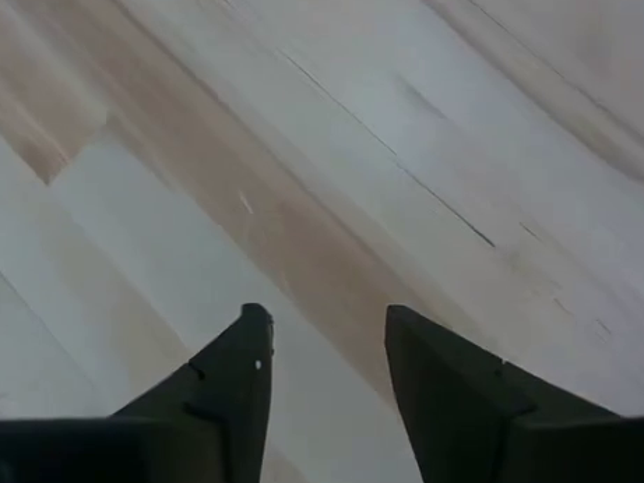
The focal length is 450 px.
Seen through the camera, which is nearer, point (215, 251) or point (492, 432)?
point (492, 432)

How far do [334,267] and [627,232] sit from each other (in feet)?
0.32

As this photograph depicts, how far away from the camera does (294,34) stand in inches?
6.83

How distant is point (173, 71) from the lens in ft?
0.59

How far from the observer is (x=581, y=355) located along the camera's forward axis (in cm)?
16.0

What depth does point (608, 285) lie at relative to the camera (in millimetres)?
159

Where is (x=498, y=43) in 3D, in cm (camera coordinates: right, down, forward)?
(6.1, -7.0, 16.4)

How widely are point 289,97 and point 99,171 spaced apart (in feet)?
0.28

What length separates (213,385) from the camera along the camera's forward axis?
0.214ft

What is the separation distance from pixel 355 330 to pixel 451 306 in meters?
0.04

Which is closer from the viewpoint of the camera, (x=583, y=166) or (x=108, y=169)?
(x=583, y=166)

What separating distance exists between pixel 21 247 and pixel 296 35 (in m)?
0.15

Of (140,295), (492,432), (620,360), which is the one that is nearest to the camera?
(492,432)

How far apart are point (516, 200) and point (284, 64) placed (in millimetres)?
98

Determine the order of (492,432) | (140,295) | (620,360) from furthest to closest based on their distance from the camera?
(140,295), (620,360), (492,432)

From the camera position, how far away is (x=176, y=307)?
0.584 feet

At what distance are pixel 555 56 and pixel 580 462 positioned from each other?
0.15 metres

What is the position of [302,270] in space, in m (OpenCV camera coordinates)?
(-0.008, 0.011, 0.172)

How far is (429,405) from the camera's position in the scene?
0.08 m

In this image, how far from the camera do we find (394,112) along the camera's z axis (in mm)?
168

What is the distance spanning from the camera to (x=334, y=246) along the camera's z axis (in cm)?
17.1

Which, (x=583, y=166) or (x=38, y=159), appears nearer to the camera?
(x=583, y=166)

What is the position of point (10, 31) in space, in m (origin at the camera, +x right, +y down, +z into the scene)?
(-0.138, -0.093, 0.189)
